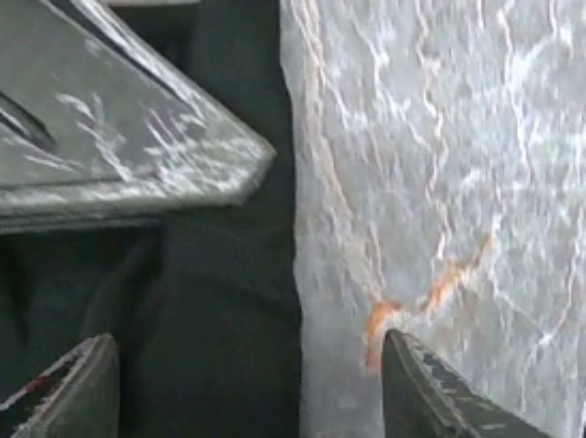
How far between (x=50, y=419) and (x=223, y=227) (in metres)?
0.07

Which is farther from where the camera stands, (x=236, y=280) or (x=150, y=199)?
(x=236, y=280)

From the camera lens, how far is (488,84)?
0.517ft

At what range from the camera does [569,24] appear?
0.15 metres

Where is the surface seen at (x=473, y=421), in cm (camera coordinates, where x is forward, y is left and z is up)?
(10.1, -2.2, -2.5)

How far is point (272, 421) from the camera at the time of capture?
0.16m

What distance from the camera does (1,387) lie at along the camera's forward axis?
173 millimetres

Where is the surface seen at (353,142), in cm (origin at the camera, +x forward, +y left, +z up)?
(16.5, -1.2, 1.5)

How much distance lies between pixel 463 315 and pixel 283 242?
0.04 meters

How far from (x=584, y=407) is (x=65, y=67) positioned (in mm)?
106

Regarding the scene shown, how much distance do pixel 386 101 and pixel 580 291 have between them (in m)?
0.05

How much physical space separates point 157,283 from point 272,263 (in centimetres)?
2.3

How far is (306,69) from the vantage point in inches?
6.71

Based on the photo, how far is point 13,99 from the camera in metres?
0.13

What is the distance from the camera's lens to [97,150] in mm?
137

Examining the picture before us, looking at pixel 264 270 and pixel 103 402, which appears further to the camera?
pixel 264 270

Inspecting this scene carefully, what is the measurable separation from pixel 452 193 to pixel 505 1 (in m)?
0.04

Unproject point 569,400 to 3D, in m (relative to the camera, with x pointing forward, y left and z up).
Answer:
(0.147, -0.048, -0.032)

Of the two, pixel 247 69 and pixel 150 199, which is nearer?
pixel 150 199

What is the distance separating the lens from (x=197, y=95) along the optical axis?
145 millimetres

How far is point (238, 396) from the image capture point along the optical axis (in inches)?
6.28
